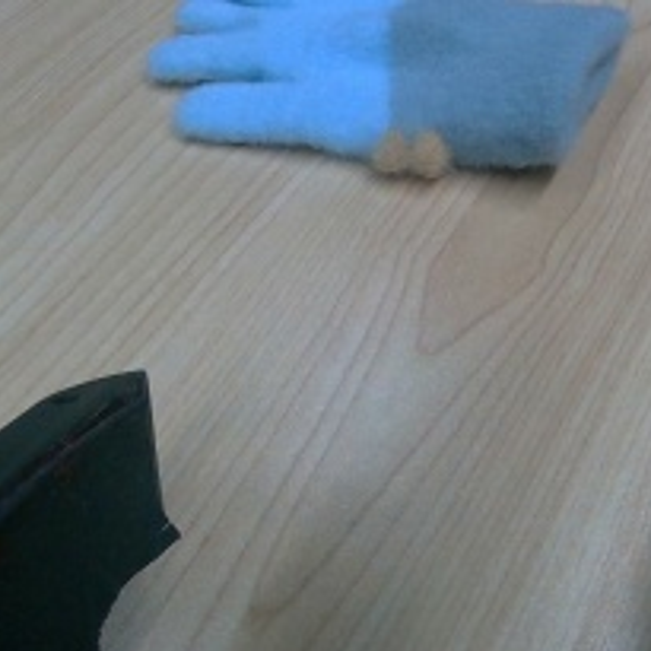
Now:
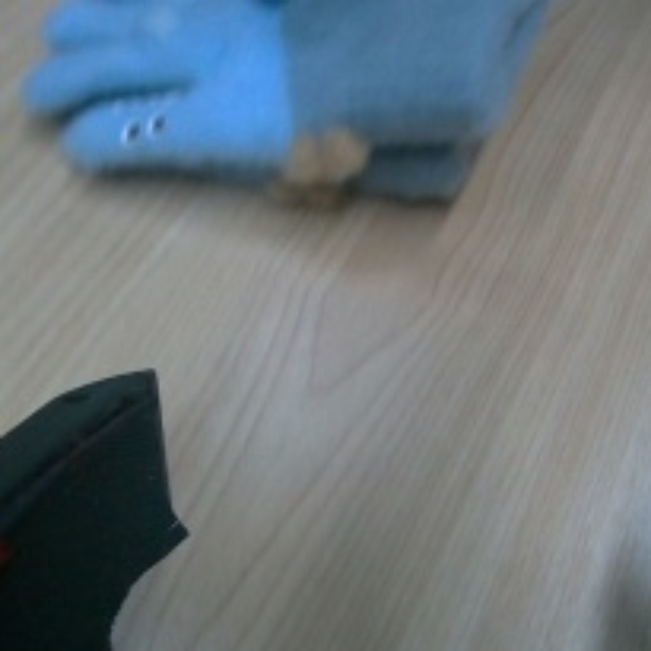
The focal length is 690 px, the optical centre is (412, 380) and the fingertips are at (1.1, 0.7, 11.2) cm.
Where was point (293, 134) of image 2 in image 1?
[388, 133]
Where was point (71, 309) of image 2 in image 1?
[180, 267]
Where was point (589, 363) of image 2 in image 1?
out of view
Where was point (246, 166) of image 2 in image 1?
[342, 152]
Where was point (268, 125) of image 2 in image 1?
[366, 120]
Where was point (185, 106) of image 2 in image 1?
[292, 95]
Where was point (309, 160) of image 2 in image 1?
[400, 156]
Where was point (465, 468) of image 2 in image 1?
[579, 432]
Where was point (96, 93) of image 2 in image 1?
[209, 77]
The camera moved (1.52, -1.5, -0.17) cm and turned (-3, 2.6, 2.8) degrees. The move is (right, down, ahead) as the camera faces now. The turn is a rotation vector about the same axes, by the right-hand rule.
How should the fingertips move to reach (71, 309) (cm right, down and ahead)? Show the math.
Match in image 1: (180, 267)
Lens distortion: small
Corrected for the turn = (180, 267) rotated by (3, -2.6, -2.8) degrees = (136, 240)
Parallax in y = 240 - 309 = -69 px
Pixels from centre = 240 - 380 = -140 px
Depth = (focal length * move down - pixels from centre * move ahead) / parallax = (690 * (-1.5) - (-140) * (-0.17)) / (-69) = (-1035 - 23.8) / (-69) = -1058.8 / (-69) = 15.3 cm
Right of the camera = (x - centre x) * depth / focal length = (71 - 412) * 15.3 / 690 = -7.6 cm
Down from the camera = (y - centre y) * depth / focal length = (309 - 380) * 15.3 / 690 = -1.6 cm
From the fingertips = (right, down, depth) - fingertips = (-7.6, -1.6, 15.3) - (1.1, 0.7, 11.2) = (-8.7, -2.3, 4.1) cm
Is that point where the fingertips would close? no
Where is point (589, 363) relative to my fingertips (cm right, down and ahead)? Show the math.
Match in image 1: out of view, so can't triangulate
Depth ≈ 13.9 cm
Right of the camera = (x - centre x) * depth / focal length = (589 - 412) * 13.9 / 690 = 3.6 cm
Down from the camera = (y - centre y) * depth / focal length = (363 - 380) * 13.9 / 690 = -0.3 cm
From the fingertips = (right, down, depth) - fingertips = (3.6, -0.3, 13.9) - (1.1, 0.7, 11.2) = (2.5, -1.0, 2.7) cm
Is that point where the fingertips would close? no
